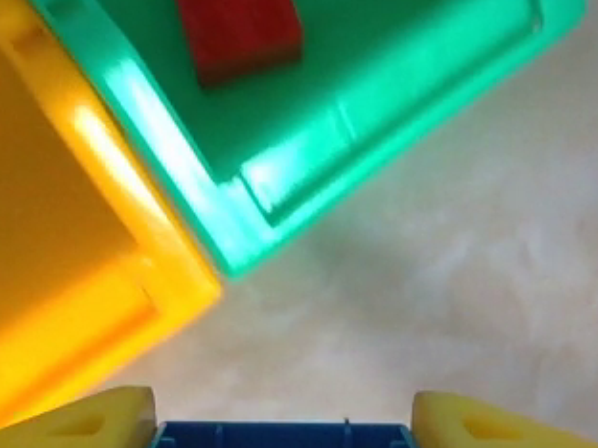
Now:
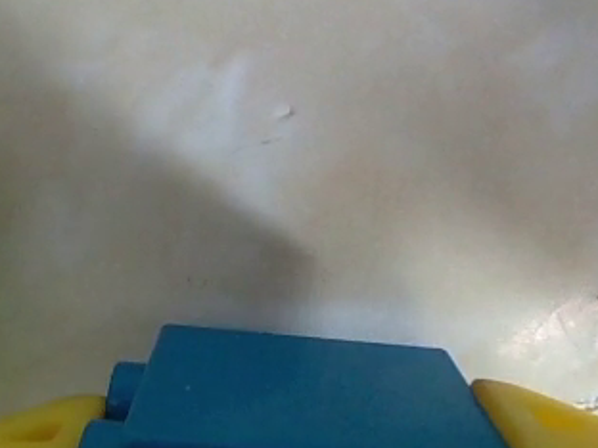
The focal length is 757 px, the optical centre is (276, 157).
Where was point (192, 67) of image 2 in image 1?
out of view
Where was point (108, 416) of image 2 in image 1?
on the gripper
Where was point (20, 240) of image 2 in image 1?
out of view
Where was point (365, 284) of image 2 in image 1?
out of view
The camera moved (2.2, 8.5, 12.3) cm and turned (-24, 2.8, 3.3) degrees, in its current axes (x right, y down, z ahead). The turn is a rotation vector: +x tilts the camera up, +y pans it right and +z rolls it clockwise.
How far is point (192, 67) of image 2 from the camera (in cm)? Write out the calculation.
Match in image 1: out of view, so can't triangulate
Depth by eye ≈ 10.2 cm
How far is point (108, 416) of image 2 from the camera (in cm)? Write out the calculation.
Match in image 1: it moves with the camera, so can't triangulate
Depth by eye ≈ 8.6 cm
